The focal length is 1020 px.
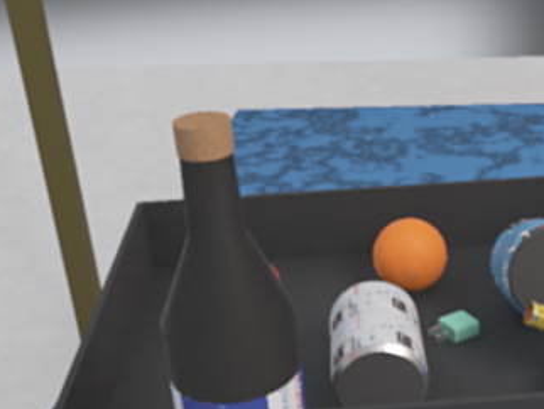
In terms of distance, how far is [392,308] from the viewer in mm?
802

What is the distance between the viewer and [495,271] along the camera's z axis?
0.875m

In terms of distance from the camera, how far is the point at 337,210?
1.044 metres

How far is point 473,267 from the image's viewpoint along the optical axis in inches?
39.66

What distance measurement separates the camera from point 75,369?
0.764 metres

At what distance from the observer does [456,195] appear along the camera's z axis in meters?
1.032

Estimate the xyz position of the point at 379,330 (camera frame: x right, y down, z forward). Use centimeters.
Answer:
(8.1, 9.5, 76.6)

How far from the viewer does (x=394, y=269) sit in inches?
37.11

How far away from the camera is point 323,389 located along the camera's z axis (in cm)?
83.2

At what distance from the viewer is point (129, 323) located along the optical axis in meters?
0.944
